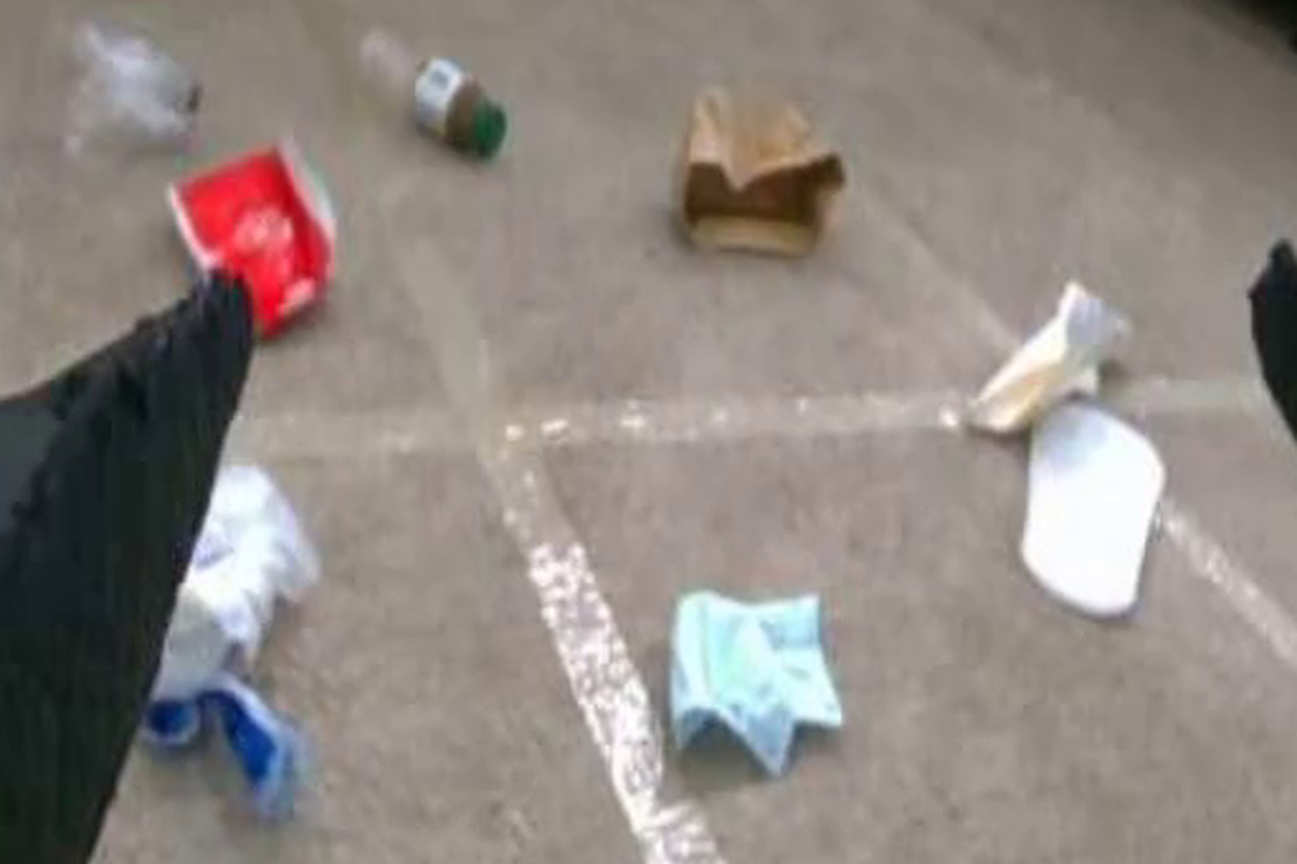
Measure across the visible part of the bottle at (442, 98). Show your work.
Physical size ≈ 17.9 cm
Edge pixels: (369, 36), (498, 146)
Size in the image = √((498 − 369)² + (146 − 36)²) = 170 px
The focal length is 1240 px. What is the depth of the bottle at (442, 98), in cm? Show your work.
Distance = focal length × physical size / size in the image = 1240 × 17.9 / 170 = 130.6 cm
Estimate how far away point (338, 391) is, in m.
0.867
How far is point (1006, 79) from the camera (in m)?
1.889
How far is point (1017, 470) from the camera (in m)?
1.012
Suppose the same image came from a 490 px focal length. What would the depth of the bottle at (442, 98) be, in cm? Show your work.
Distance = focal length × physical size / size in the image = 490 × 17.9 / 170 = 51.6 cm
